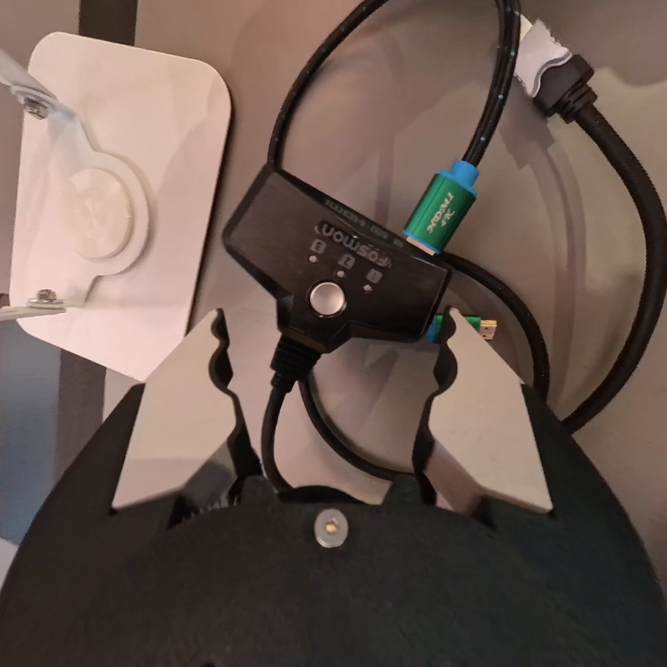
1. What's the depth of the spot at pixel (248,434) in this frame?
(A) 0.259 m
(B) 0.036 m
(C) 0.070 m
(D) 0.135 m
C
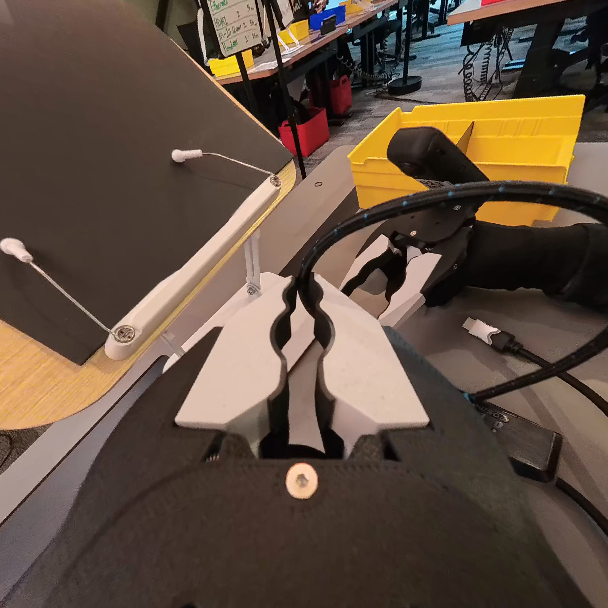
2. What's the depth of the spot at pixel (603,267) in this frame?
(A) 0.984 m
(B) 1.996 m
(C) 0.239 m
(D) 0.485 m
C
